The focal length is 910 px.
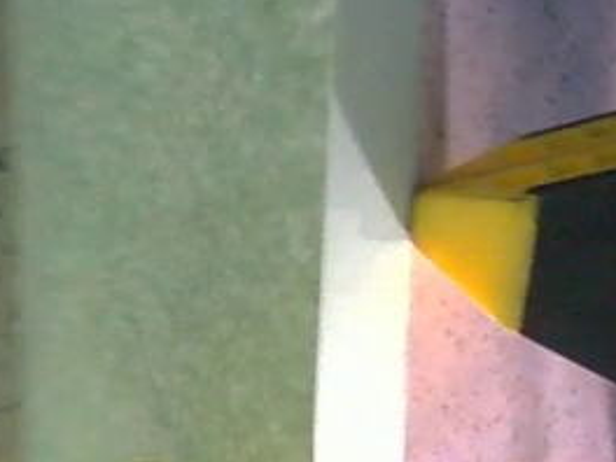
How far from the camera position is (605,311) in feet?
0.686

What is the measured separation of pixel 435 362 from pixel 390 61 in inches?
3.69

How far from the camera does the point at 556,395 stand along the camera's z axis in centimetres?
34.4

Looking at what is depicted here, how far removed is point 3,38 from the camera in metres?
0.135

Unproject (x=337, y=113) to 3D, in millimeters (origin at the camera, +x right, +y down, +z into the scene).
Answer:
(7, -26, 203)

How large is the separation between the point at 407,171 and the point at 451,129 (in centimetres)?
2.2

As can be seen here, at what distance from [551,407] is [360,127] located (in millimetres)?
179

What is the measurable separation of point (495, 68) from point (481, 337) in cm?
8.4

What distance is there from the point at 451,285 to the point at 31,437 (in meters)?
0.139

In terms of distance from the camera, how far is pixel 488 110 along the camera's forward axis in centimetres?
25.6

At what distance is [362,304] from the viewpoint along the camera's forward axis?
22.8cm

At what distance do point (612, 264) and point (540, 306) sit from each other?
1.9 centimetres

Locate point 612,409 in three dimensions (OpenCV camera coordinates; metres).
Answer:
(0.134, 0.078, 0.401)

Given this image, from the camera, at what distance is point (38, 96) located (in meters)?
0.135

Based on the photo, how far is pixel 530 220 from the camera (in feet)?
0.671

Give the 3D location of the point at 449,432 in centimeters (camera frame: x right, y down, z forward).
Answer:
(4.3, 6.2, 28.1)

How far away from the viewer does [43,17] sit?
131mm

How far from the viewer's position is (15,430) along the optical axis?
154mm
